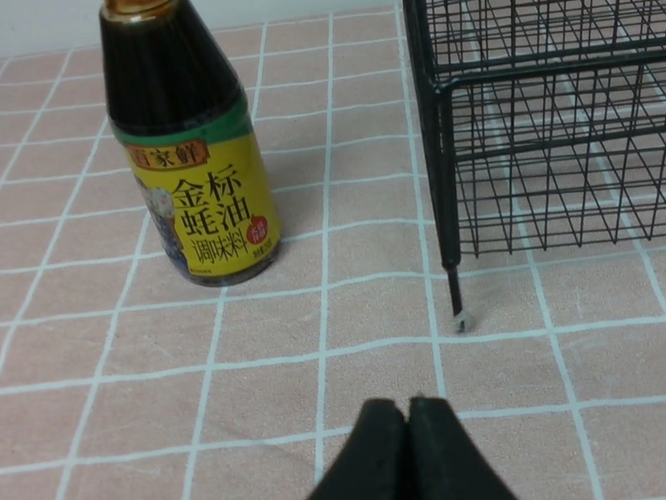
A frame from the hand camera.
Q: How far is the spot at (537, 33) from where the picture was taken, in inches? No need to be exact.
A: ~20 in
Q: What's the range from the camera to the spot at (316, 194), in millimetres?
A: ~421 mm
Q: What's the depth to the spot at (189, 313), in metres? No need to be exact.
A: ~0.36 m
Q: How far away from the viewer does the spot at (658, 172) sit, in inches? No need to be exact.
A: ~15 in
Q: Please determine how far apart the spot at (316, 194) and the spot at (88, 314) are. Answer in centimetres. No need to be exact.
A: ~13 cm
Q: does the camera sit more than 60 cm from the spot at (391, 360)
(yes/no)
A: no
